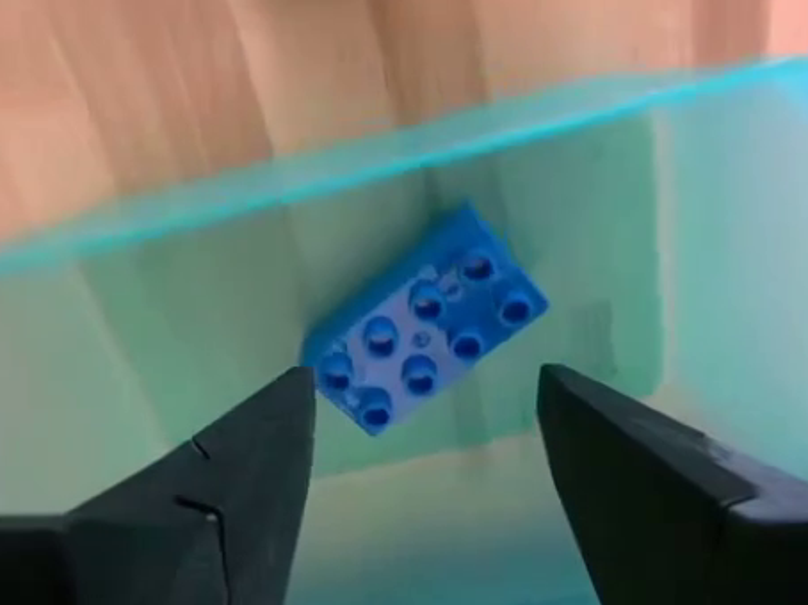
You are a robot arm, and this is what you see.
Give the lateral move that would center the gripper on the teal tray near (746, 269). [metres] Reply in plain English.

Seen from the wrist camera, the teal tray near (746, 269) is offset from the fingertips by 0.098 m right.

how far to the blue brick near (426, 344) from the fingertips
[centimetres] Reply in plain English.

From the fingertips, the distance to the blue brick near (426, 344) comes to 4.7 cm.

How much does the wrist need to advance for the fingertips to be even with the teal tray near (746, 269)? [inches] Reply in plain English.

The along-axis distance from the fingertips to the teal tray near (746, 269) works out to 2.8 in.

